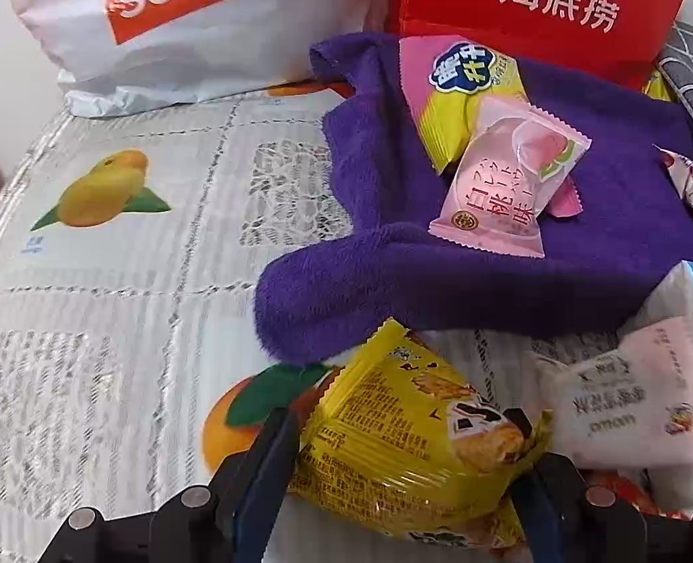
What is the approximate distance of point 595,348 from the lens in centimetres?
14.9

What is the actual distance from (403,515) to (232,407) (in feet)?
0.232

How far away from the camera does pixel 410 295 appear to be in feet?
0.438

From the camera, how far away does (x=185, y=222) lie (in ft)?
0.605

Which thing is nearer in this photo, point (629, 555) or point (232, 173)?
point (629, 555)

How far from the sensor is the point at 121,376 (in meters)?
0.138

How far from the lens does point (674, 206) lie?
209 millimetres

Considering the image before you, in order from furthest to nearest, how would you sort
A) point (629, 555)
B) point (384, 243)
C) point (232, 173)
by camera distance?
point (232, 173)
point (384, 243)
point (629, 555)

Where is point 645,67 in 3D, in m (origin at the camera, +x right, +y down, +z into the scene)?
(0.244, -0.190, 0.245)

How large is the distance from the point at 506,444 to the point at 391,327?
0.047 meters

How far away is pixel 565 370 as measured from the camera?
0.123 metres

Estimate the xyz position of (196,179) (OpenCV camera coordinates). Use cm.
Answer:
(-8.0, -5.4, 20.3)

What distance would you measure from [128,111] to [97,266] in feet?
0.483

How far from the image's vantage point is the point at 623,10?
20.4 centimetres

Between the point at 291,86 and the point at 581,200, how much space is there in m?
0.204

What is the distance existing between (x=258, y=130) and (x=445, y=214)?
12.5 cm

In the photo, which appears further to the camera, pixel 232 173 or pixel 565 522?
pixel 232 173

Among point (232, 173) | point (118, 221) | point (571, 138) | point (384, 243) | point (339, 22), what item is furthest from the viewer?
point (339, 22)

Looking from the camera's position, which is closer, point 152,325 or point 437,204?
point 152,325

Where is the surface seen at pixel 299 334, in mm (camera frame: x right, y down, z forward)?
(-16, 18, 138)

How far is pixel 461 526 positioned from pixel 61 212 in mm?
238

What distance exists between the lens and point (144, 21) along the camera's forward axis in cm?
19.1

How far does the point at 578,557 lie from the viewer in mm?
54
